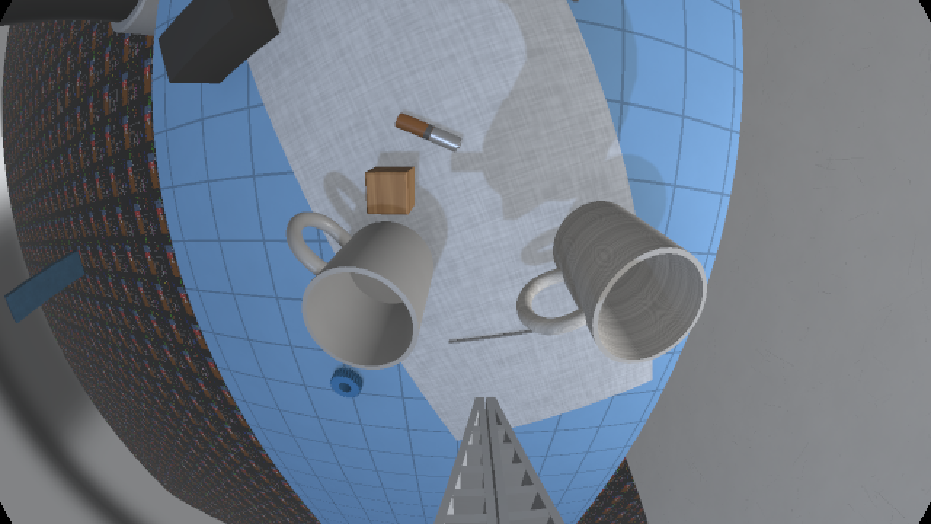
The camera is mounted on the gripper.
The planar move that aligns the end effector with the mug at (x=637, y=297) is twelve centimetres right and zero centimetres up.
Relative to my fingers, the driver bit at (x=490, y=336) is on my right.
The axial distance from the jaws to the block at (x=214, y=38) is eight centimetres.
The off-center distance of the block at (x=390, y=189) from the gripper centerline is five centimetres left.
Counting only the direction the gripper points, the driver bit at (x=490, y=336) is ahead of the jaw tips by thirteen centimetres.
